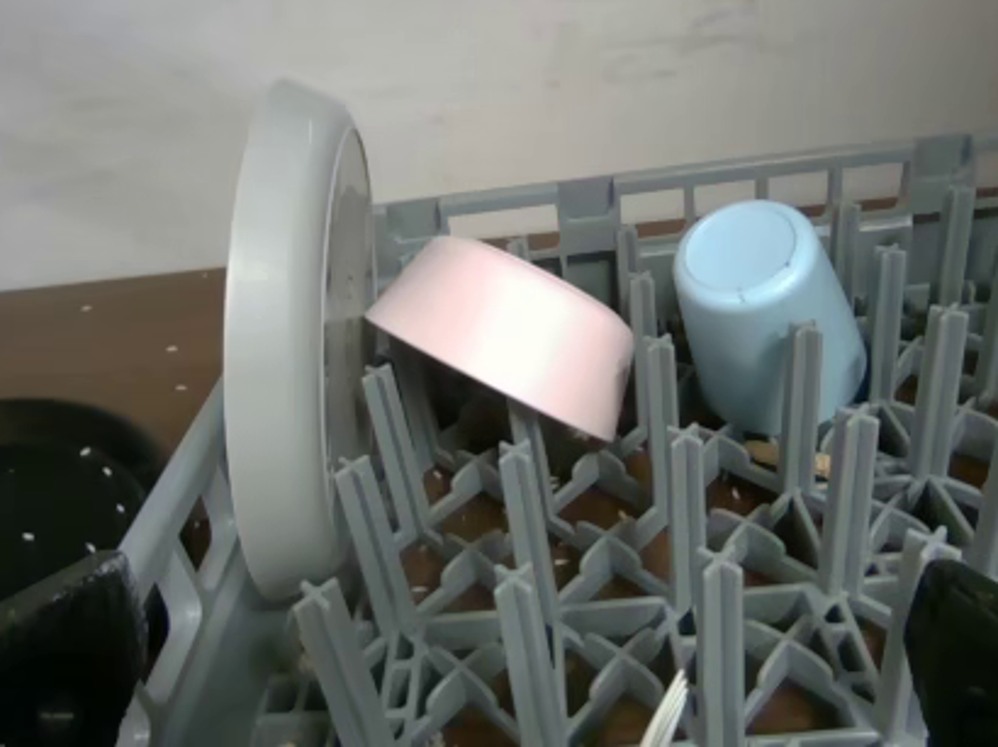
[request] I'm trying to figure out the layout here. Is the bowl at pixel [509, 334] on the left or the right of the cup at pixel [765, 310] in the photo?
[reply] left
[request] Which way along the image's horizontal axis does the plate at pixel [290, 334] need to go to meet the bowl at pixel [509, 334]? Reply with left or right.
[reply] right
